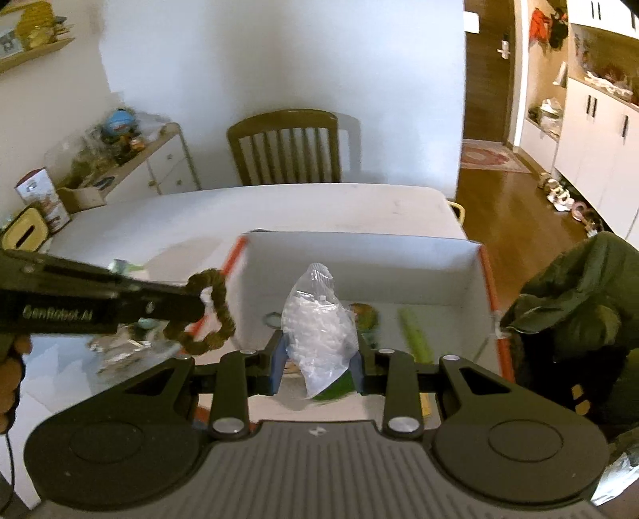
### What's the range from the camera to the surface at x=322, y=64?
97.5 cm.

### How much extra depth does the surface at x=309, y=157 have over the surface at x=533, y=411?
112.8 cm.

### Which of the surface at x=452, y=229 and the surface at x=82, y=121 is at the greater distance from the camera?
The surface at x=82, y=121.

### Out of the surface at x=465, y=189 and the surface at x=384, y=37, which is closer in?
The surface at x=384, y=37.

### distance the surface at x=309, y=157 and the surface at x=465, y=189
132.4 cm.

